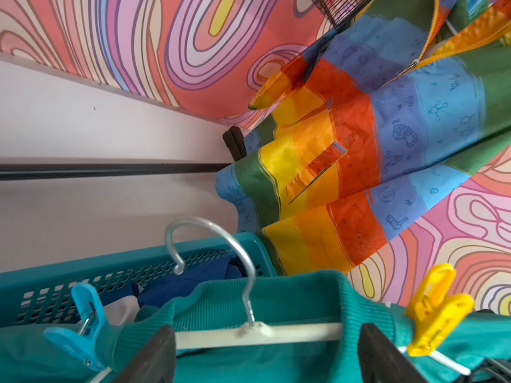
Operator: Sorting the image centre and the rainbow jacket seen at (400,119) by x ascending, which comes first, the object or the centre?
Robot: The centre
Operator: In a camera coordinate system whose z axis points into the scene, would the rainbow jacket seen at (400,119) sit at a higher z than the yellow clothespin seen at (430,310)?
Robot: Yes
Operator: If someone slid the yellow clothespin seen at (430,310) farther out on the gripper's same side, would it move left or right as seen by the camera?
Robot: Right
